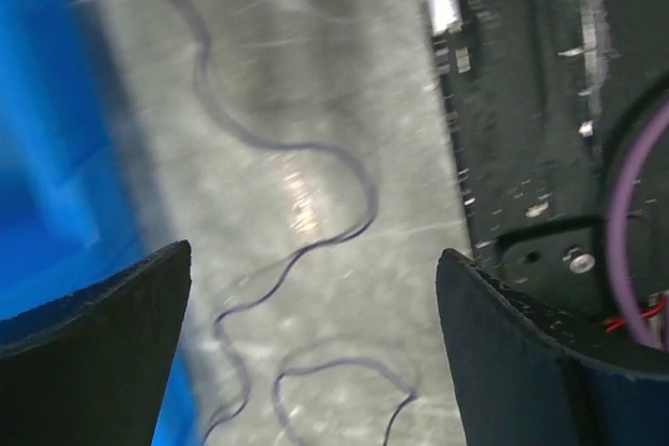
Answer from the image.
I need to line up with the blue bin at (36, 222). How far sideways?
[A] left 13.0 centimetres [B] right 13.0 centimetres
[A] left 13.0 centimetres

What is the depth gap between the gripper fingertips and the blue bin at (36, 222), along the approach direction only?
[A] 2.5 centimetres [B] 5.1 centimetres
[B] 5.1 centimetres

